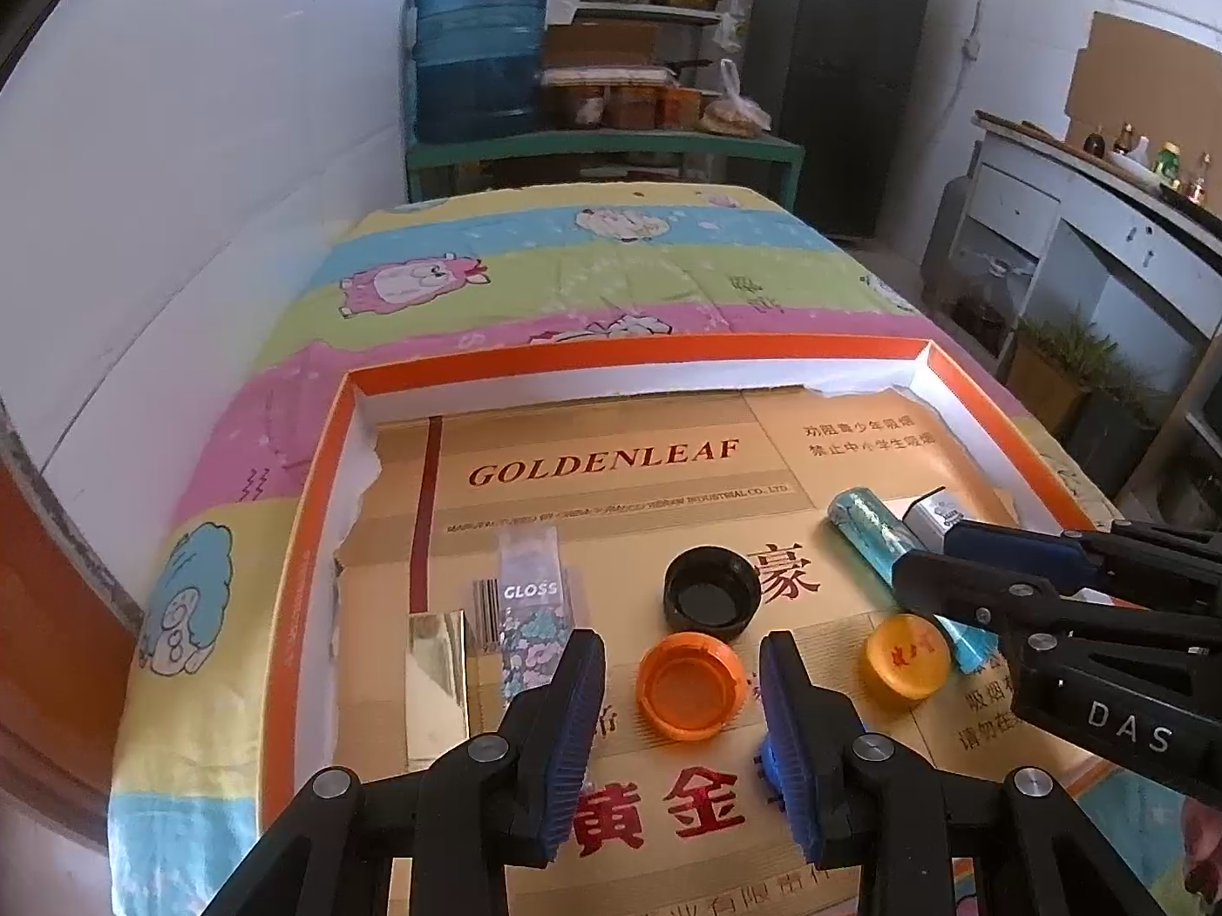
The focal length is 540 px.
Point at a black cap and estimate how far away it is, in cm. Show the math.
Location: (712, 592)
Opposite edges: (664, 583), (760, 601)
Size in pixels = √((760 − 664)² + (601 − 583)²) = 98 px
Actual size ≈ 3.1 cm
Depth = focal length × actual size / size in pixels = 540 × 3.1 / 98 = 17.1 cm
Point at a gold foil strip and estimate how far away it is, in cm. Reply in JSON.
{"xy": [438, 692], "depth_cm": 12.6}
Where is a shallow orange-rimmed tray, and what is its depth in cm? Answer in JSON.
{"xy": [304, 519], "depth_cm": 14.5}
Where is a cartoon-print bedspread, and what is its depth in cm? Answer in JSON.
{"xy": [556, 275], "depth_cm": 35.1}
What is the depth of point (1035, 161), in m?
0.930
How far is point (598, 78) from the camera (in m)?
0.808
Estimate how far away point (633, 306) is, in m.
0.324
